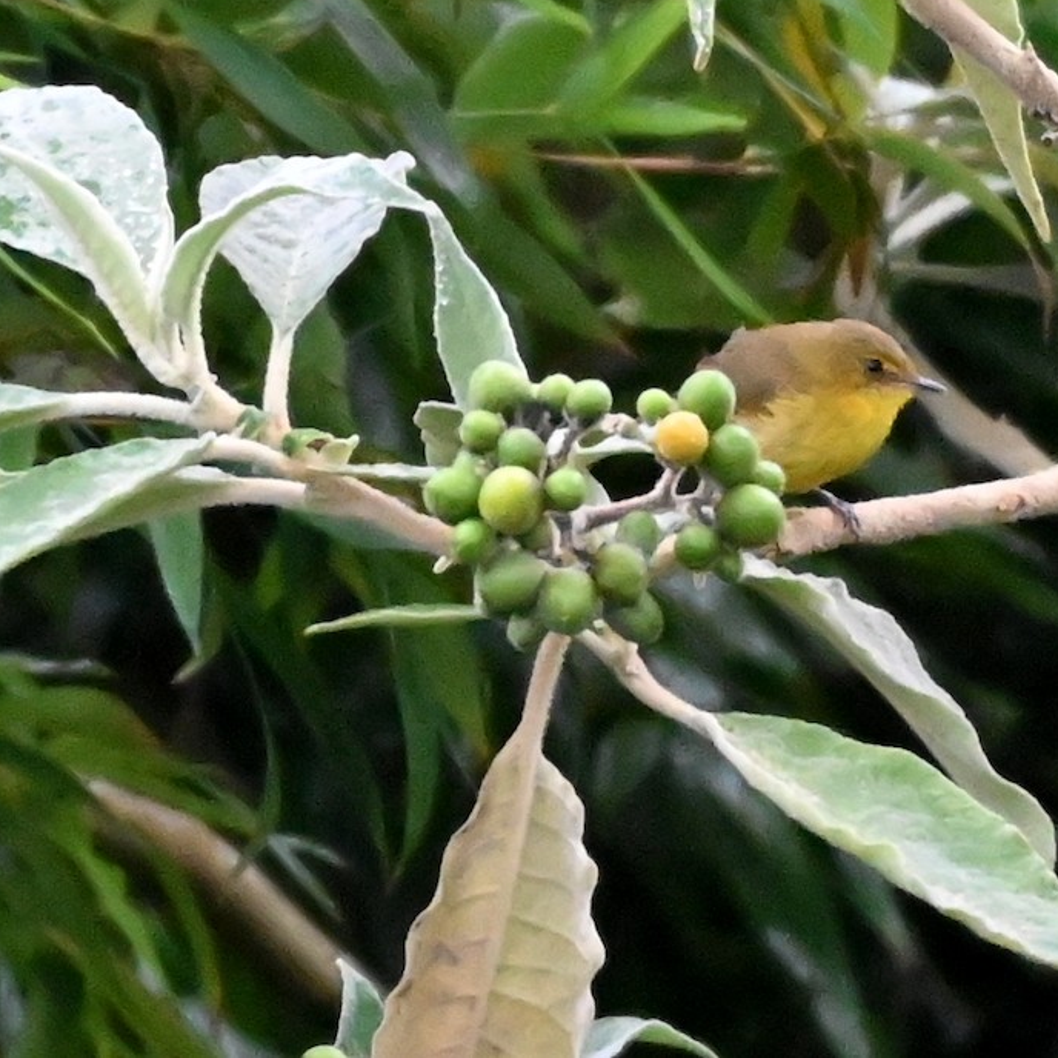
What does the cluster of green berry measure lengthwise? Roughly is fine. 81 millimetres
Find the depth of the cluster of green berry. Roughly is fine. 637 millimetres
